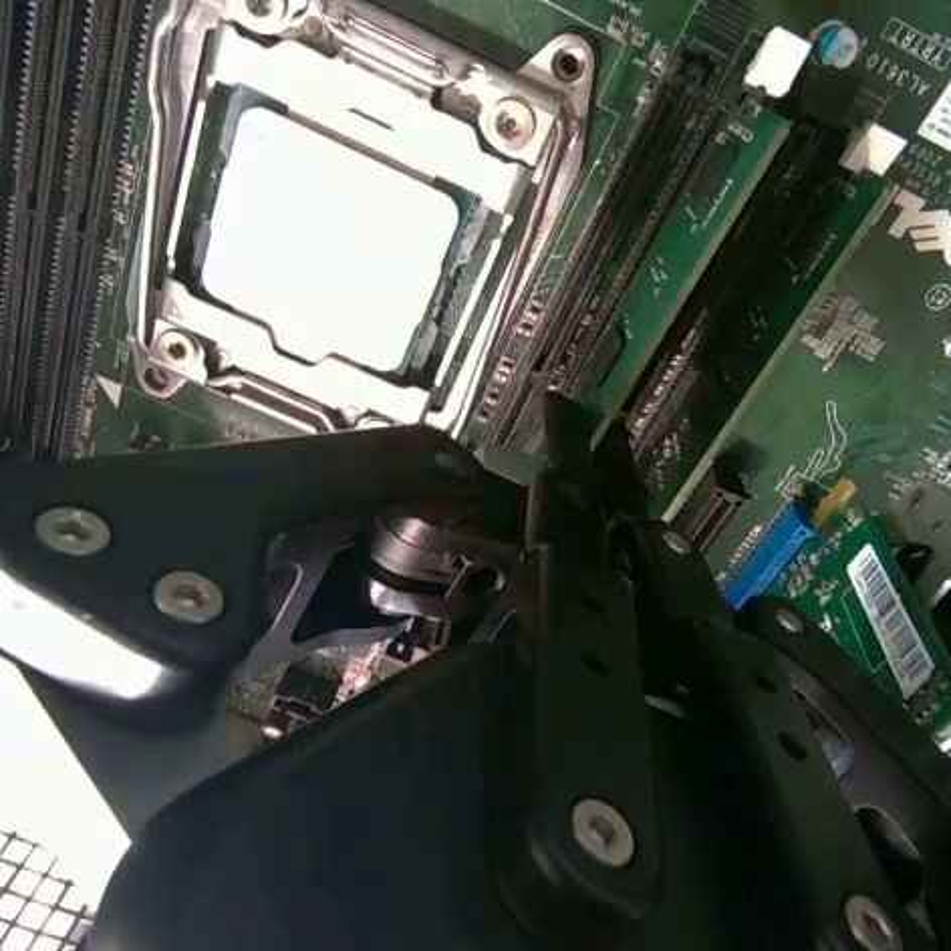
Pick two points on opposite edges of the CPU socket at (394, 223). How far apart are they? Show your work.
True size ~ 7.6 cm
Opposite edges: (158, 192), (545, 244)
Size in pixels = sqrt((545 - 158)**2 + (244 - 192)**2) = 390 px
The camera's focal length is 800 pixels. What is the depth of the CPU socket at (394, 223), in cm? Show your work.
Distance = focal length * true size / size in pixels = 800 * 7.6 / 390 = 15.6 cm
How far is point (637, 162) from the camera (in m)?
0.145
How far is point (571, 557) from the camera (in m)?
0.104
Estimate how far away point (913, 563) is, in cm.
14.0
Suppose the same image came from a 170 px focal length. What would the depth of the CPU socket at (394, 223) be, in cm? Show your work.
Distance = focal length * true size / size in pixels = 170 * 7.6 / 390 = 3.3 cm
